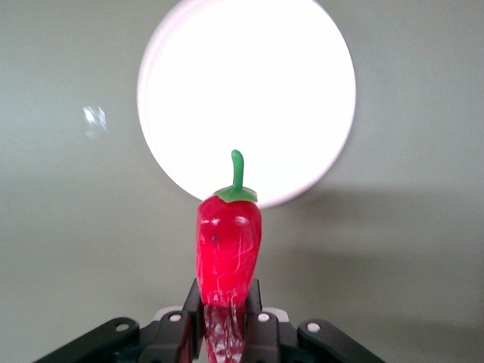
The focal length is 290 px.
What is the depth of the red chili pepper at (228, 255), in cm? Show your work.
Physical size ≈ 2.5 cm
Endpoints: (197, 255), (256, 255)
Apparent size = 256 - 197 = 59 px
Distance = focal length · physical size / apparent size = 290 · 2.5 / 59 = 12.3 cm
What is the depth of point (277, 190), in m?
0.26
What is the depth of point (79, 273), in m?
0.35
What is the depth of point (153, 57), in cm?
27.4
